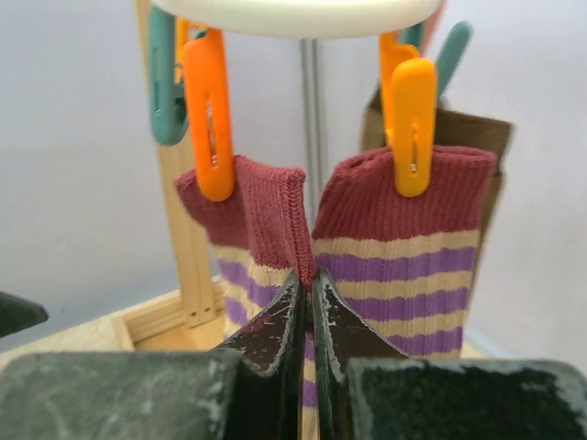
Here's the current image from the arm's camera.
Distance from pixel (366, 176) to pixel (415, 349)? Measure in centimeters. 8.9 cm
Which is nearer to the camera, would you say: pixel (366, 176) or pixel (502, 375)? Pixel (502, 375)
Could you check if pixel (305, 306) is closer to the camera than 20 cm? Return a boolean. True
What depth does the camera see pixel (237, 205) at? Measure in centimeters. 15.8 cm
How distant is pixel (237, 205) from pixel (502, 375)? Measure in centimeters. 13.4 cm
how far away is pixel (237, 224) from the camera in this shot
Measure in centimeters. 16.2 cm
